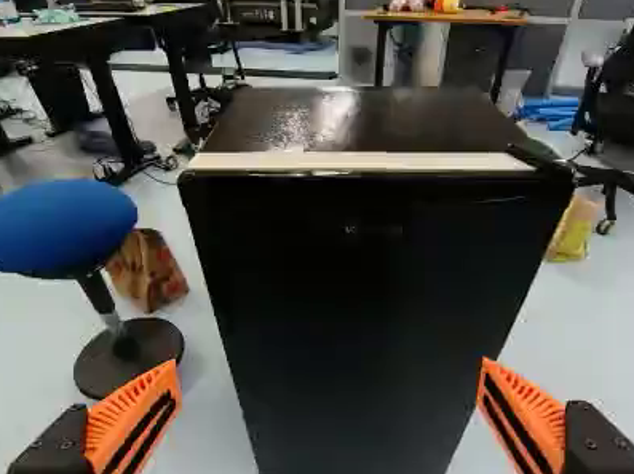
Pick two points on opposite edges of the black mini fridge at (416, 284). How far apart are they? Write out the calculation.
Physical span ≈ 44.7 cm
Opposite edges: (208, 284), (530, 284)
Apparent span = 530 - 208 = 322 px
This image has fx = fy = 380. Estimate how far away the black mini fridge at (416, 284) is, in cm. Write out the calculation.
Distance = focal length · physical span / apparent span = 380 · 44.7 / 322 = 52.8 cm
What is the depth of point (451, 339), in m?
0.600
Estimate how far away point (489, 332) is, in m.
0.589
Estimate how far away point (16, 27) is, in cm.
150.0
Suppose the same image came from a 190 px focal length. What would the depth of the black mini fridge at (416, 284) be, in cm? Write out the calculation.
Distance = focal length · physical span / apparent span = 190 · 44.7 / 322 = 26.4 cm
